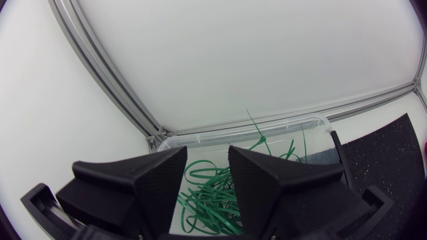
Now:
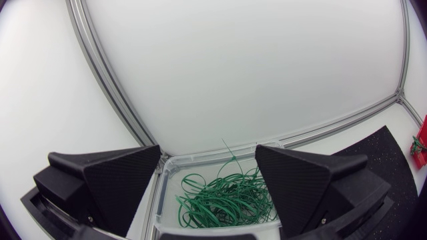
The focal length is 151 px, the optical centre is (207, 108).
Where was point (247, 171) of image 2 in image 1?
[268, 153]
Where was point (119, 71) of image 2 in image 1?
[97, 24]
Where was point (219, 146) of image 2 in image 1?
[231, 118]
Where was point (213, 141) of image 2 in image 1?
[224, 112]
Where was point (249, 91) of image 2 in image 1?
[279, 45]
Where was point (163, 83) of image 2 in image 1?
[156, 31]
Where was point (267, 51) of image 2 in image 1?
out of view
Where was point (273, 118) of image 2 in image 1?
[302, 85]
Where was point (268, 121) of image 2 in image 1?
[296, 88]
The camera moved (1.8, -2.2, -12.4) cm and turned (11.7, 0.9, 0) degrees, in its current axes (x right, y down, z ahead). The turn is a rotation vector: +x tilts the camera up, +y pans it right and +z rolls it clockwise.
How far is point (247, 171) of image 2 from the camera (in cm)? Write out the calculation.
Match in image 1: (268, 153)
Lens distortion: too large to triangulate
Depth ≈ 44.1 cm
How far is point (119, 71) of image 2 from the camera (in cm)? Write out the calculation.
Match in image 1: (97, 24)
Lens distortion: too large to triangulate
Depth ≈ 35.8 cm
